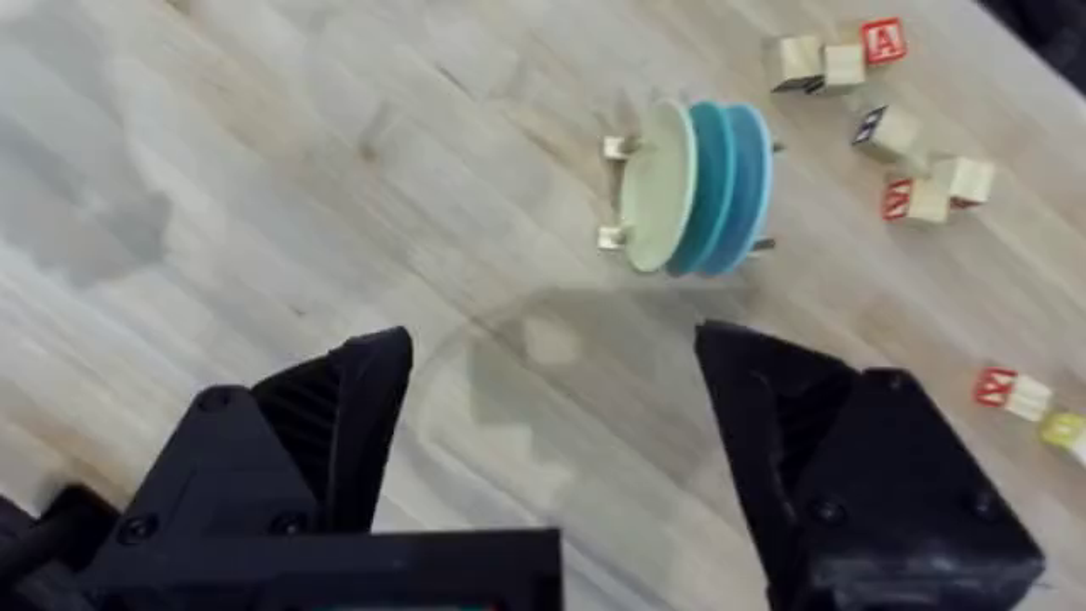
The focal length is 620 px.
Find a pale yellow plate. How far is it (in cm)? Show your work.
Location: (662, 167)
Endpoints: (642, 269), (675, 105)
Size in pixels = √((675 − 642)² + (269 − 105)²) = 167 px
True size ≈ 10.9 cm
Distance = focal length × true size / size in pixels = 620 × 10.9 / 167 = 40.5 cm
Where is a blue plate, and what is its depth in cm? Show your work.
Location: (706, 112)
Endpoints: (694, 270), (718, 107)
Size in pixels = √((718 − 694)² + (270 − 107)²) = 165 px
True size ≈ 10.1 cm
Distance = focal length × true size / size in pixels = 620 × 10.1 / 165 = 38.0 cm
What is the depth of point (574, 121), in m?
0.48
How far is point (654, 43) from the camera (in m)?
0.48
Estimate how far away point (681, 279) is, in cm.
48.6
